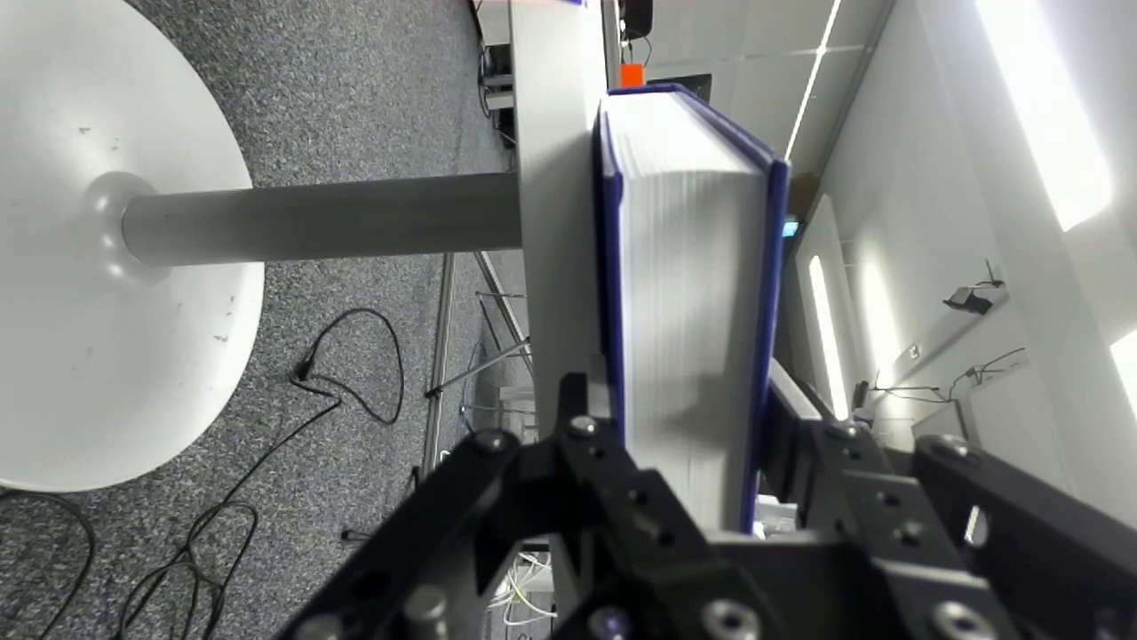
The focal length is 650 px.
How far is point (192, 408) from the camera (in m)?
0.885
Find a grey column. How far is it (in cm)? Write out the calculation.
Location: (444, 214)
Edge pixels: (319, 185), (323, 256)
Apparent size = √((323 - 319)² + (256 - 185)²) = 71 px
Real size ≈ 8.3 cm
Depth = focal length · real size / apparent size = 650 · 8.3 / 71 = 76.0 cm
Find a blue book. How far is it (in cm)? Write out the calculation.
Location: (693, 180)
Edge pixels: (604, 309), (775, 309)
Apparent size = 775 - 604 = 171 px
Real size ≈ 3.5 cm
Depth = focal length · real size / apparent size = 650 · 3.5 / 171 = 13.3 cm
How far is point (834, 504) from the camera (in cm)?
10.8
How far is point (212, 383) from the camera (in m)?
0.926
